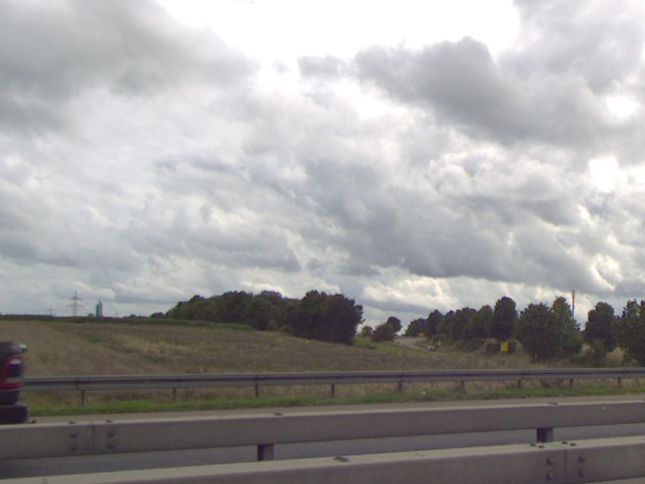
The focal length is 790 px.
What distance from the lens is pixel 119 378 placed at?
9829mm

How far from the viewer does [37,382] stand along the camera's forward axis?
362 inches

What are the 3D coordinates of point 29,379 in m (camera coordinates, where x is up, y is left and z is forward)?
(-1.50, 3.20, 9.18)

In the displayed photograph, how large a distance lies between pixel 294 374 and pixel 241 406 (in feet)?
50.8

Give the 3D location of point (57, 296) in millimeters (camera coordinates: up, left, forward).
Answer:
(-645, 3029, 9698)

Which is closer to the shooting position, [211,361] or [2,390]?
[2,390]

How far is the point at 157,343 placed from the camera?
32.5 feet

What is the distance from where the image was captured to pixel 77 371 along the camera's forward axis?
9321 millimetres

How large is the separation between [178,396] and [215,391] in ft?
1.58

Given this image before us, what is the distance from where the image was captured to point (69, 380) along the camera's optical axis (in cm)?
933

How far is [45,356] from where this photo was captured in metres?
9.32

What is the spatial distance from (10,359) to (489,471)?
24.1ft

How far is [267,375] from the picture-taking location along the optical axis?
19.4 metres

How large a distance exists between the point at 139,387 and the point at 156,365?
36 cm

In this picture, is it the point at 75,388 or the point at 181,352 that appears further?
the point at 181,352

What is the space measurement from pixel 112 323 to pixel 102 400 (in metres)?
0.86

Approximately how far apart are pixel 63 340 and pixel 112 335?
0.54m

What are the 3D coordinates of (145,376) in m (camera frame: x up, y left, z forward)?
(-1.59, 2.11, 9.86)

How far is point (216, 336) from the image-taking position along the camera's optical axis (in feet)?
32.9

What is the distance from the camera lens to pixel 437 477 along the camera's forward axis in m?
2.93

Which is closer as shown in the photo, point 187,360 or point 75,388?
point 75,388
